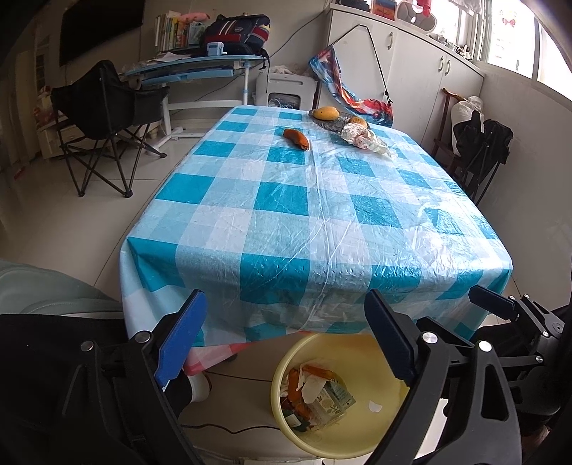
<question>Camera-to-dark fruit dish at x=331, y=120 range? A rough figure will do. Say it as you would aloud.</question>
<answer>forty-seven centimetres</answer>
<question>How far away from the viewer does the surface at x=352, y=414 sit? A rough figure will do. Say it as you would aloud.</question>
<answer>thirty-three centimetres</answer>
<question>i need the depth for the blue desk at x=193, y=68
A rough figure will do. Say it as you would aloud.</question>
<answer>eighty-five centimetres</answer>
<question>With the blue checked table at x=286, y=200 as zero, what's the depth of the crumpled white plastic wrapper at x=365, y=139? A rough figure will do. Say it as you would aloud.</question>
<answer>twelve centimetres</answer>
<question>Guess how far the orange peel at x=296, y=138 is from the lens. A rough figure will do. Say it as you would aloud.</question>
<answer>thirty-four centimetres</answer>
